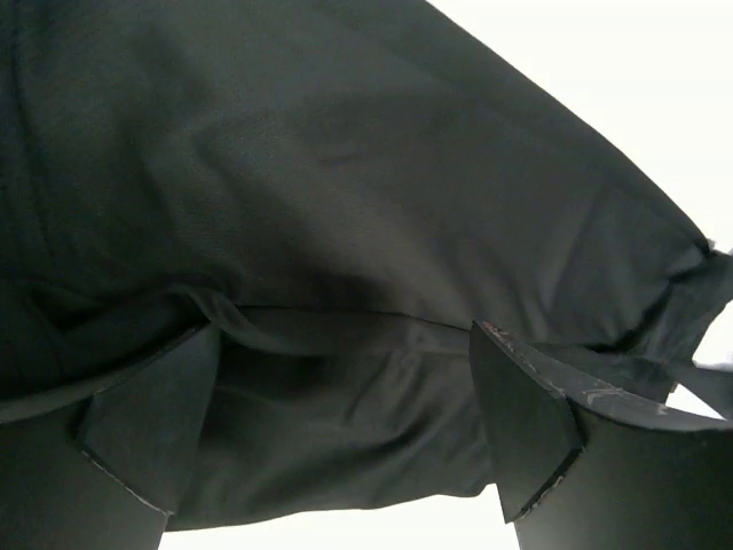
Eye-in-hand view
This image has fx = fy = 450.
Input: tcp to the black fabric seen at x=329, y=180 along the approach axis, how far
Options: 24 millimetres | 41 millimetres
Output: 41 millimetres
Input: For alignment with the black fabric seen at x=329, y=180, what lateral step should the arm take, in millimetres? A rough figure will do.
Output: Left 5 millimetres
